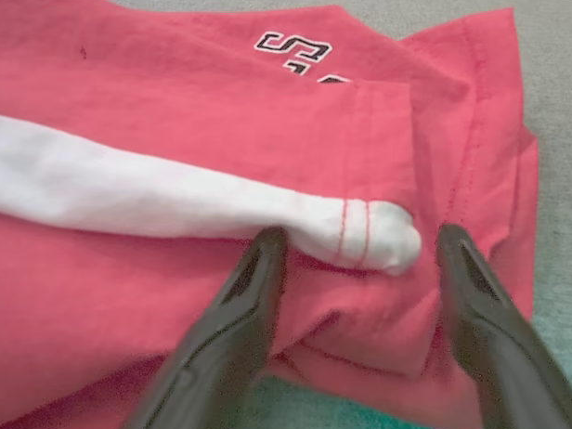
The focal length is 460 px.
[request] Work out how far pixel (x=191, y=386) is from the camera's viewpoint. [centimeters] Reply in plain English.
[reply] The distance between the lens and pixel (x=191, y=386) is 7.2 cm.
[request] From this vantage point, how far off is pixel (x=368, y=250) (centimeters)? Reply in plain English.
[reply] Pixel (x=368, y=250) has a depth from the camera of 9.9 cm.
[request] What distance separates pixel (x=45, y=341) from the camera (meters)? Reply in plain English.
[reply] Pixel (x=45, y=341) has a depth from the camera of 0.095 m.
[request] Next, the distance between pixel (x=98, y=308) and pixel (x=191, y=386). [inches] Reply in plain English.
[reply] The direct distance between pixel (x=98, y=308) and pixel (x=191, y=386) works out to 1.5 in.
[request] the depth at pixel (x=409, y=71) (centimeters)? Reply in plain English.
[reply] The z-distance from the camera to pixel (x=409, y=71) is 15.4 cm.
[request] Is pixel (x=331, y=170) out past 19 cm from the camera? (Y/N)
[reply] N
